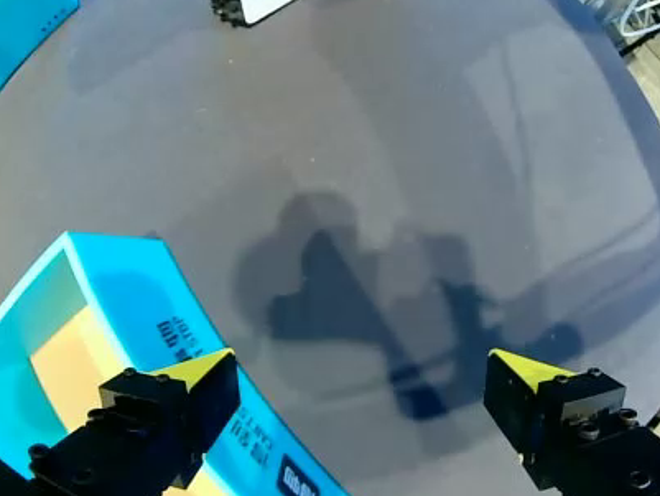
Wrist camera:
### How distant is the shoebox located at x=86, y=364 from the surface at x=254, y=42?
About 41.1 cm apart.

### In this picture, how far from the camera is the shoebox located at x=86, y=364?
About 31.8 cm from the camera.

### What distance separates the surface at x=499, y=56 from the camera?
Depth: 32.0 cm.

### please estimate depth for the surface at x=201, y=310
Maybe 31.8 cm.

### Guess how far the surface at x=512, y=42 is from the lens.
It's 31.9 cm away.

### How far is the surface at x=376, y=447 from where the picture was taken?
Looks like 32.0 cm.

